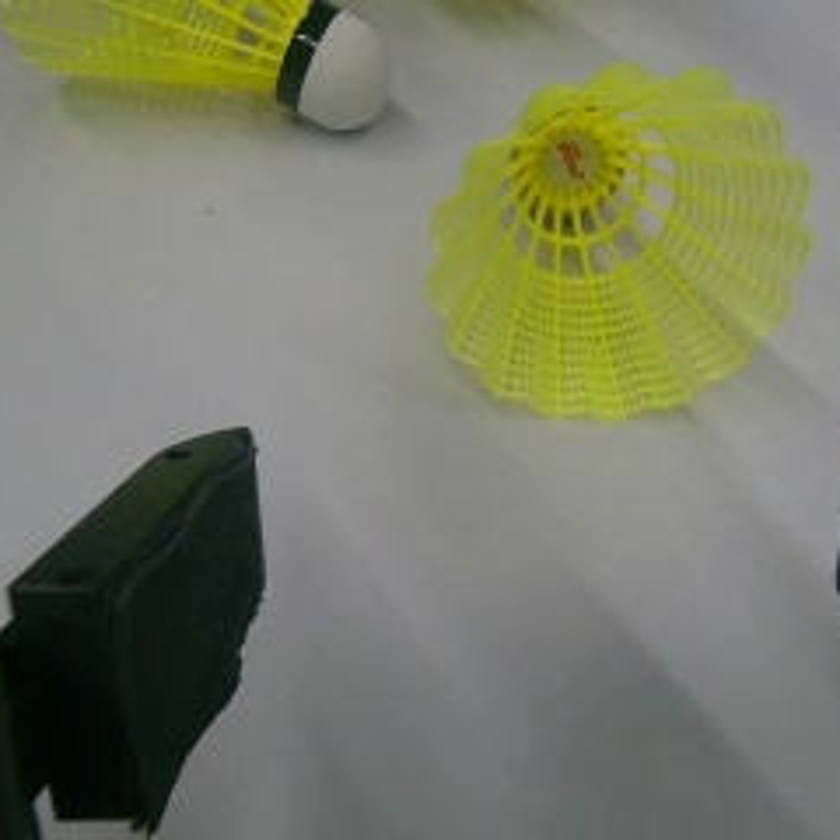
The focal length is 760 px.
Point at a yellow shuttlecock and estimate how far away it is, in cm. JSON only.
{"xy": [624, 239], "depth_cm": 17.0}
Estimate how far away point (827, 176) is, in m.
0.211
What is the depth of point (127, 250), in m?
0.162
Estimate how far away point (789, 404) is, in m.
0.159
